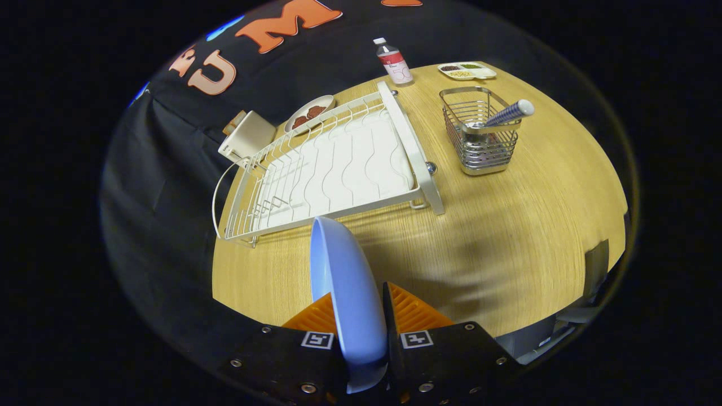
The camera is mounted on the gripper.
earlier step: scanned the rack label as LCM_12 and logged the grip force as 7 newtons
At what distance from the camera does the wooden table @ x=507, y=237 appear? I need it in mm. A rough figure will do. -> 161 millimetres
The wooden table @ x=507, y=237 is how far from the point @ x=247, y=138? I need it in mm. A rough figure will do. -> 682 millimetres
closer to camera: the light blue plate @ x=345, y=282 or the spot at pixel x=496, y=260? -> the light blue plate @ x=345, y=282
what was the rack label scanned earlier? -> the rack label was LCM_12.
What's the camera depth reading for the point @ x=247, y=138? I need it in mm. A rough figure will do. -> 458 millimetres
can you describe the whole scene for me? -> a gripper with orange fingers is over a wooden table, with a light blue dish between its fingers. on the table there's a white dish rack, a metal wire basket with a handled item in it, a bottle with a pink and white label, a plate with something reddish-brown on it and a small divided dish. behind the table is a dark cloth backdrop with some orange letters on it.
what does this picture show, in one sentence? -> it's a wrist camera view of a gripper with a light blue dish in front of a white dish rack on a wooden table.
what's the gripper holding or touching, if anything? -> it's holding a light blue dish between its orange fingers.
